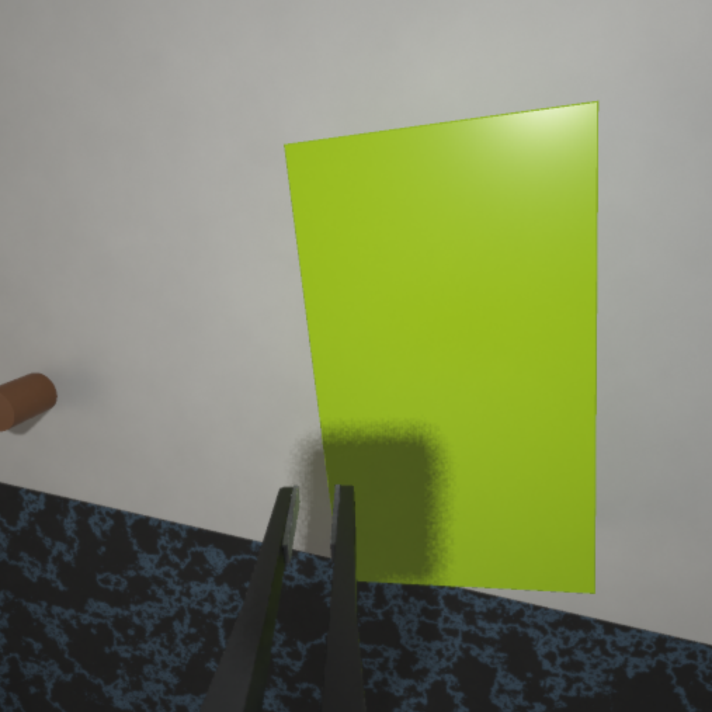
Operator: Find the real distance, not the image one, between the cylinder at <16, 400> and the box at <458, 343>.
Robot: ~297 millimetres
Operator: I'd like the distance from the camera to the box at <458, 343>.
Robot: ~271 millimetres
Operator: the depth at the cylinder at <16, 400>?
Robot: ~380 millimetres
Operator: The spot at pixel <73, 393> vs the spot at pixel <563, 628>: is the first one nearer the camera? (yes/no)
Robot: yes
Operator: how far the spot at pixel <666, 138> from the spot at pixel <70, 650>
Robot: ~1689 millimetres
